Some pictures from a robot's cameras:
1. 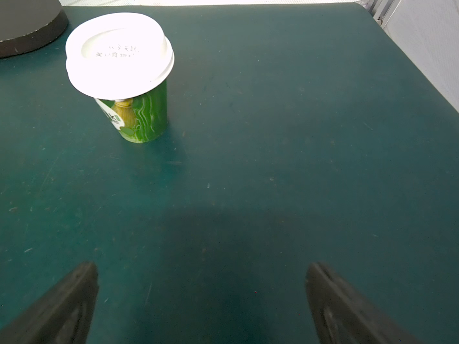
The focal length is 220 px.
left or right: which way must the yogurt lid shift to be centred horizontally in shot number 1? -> Right.
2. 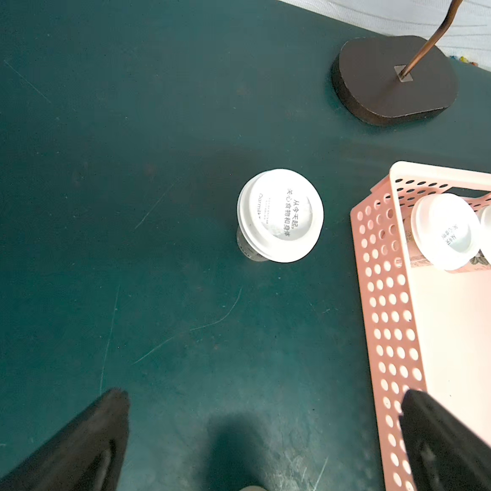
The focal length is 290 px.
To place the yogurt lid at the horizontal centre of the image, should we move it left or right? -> Left.
